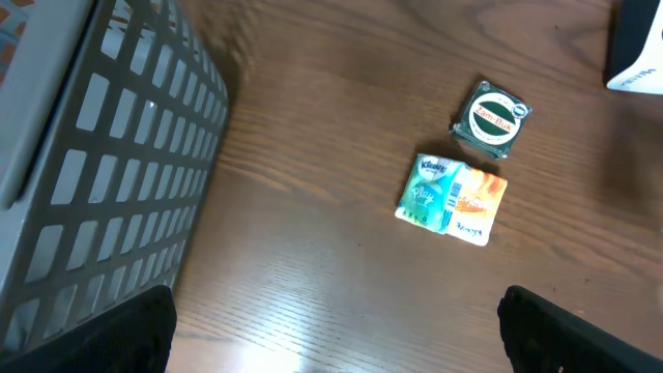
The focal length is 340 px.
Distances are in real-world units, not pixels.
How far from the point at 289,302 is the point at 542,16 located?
0.44 metres

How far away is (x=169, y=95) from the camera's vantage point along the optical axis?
22.9 centimetres

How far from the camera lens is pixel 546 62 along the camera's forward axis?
0.38 meters

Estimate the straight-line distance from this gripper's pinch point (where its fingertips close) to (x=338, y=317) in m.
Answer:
0.30

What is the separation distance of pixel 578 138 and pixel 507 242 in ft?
0.48

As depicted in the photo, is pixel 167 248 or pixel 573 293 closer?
pixel 167 248

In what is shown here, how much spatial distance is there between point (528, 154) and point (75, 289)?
42.4 centimetres

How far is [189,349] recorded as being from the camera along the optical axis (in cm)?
37.8

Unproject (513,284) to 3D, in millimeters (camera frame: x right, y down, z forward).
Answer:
(200, 109, 375)

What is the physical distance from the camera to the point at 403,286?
1.237 ft

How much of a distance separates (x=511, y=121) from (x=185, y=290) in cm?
40.5

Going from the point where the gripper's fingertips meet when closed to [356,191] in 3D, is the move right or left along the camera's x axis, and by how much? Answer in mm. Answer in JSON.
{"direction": "right", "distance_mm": 26}

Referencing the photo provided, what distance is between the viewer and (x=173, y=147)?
0.26 metres

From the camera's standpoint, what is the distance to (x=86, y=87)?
5.79 inches

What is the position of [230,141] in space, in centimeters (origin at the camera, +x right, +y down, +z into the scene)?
(-12.0, -5.3, 38.7)

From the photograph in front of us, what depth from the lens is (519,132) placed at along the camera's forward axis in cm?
35.8

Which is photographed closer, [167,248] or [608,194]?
[167,248]

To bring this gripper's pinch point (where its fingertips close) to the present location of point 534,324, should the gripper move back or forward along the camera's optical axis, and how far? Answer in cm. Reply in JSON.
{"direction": "back", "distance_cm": 1.9}

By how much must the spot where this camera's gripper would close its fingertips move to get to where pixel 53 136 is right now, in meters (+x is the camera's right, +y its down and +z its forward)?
(-0.115, -0.055, 0.042)

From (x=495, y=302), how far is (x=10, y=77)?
0.43 metres

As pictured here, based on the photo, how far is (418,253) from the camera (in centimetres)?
37.8

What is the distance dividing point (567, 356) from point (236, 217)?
35.5 centimetres

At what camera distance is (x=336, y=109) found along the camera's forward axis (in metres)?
0.39

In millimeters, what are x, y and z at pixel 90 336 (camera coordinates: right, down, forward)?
(-51, 31, 69)
